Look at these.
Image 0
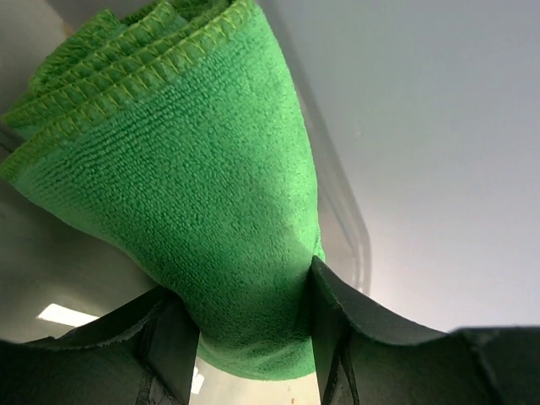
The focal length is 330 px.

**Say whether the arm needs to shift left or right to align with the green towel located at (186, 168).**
left

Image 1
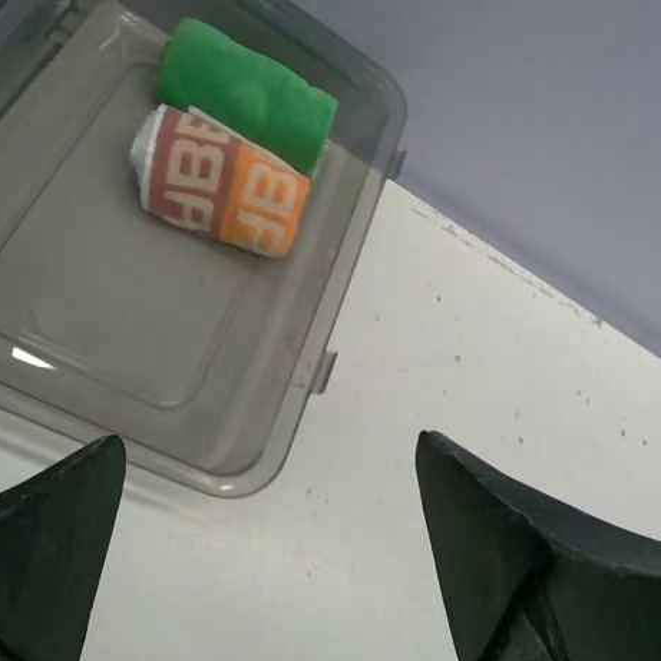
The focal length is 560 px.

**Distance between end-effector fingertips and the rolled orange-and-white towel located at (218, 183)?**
33.2 centimeters

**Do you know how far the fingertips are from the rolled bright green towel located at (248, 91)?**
41.4 centimeters

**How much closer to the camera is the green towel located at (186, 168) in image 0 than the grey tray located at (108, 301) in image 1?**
35.3 centimeters

